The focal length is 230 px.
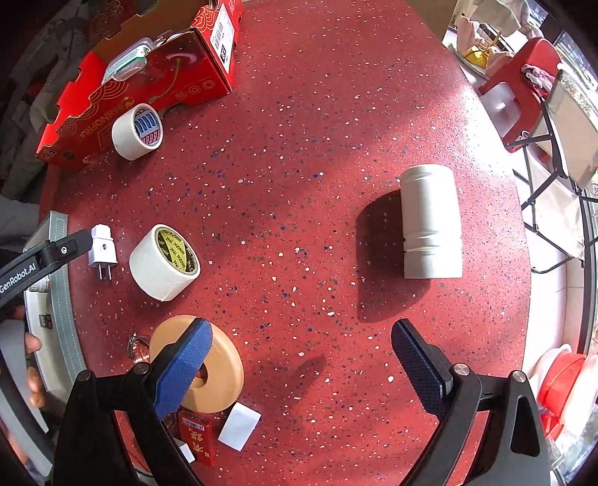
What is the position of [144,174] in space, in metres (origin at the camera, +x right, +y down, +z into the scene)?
(-0.160, -0.082, 0.185)

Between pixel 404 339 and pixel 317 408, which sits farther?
pixel 317 408

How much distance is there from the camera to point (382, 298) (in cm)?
15.2

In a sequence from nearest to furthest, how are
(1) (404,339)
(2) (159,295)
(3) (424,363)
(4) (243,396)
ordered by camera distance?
(3) (424,363) < (1) (404,339) < (2) (159,295) < (4) (243,396)

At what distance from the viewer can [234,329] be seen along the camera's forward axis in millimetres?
163

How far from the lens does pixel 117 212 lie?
0.612 ft

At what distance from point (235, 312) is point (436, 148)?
0.684ft

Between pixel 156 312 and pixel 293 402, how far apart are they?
0.461ft

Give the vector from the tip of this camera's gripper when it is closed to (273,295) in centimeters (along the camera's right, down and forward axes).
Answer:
(-2.1, -0.8, 3.2)

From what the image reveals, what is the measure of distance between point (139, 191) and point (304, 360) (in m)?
0.219

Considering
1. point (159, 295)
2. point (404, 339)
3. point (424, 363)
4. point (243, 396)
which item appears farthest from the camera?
point (243, 396)

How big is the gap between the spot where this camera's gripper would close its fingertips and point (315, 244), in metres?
0.055

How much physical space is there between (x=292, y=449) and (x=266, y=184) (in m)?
0.227

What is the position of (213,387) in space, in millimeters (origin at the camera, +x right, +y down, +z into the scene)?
(-66, 100, 146)

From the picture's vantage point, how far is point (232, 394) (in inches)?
5.67

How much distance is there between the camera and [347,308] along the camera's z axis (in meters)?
0.154

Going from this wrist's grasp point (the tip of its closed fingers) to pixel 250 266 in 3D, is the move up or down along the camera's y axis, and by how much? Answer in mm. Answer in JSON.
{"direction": "up", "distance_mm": 29}

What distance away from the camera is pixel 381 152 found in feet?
0.520

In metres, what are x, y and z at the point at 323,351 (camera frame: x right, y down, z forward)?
(0.016, 0.069, 0.155)

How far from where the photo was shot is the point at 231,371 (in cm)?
14.5

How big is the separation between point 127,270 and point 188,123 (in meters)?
0.157

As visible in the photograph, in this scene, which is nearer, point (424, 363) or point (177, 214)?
point (424, 363)

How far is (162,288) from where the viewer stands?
0.134m

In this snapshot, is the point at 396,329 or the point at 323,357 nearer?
the point at 396,329

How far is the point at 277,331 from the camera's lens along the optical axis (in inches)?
6.26

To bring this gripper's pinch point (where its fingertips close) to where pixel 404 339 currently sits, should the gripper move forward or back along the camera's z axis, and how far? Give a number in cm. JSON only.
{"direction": "back", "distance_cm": 3.1}

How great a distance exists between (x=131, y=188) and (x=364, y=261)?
0.771 feet
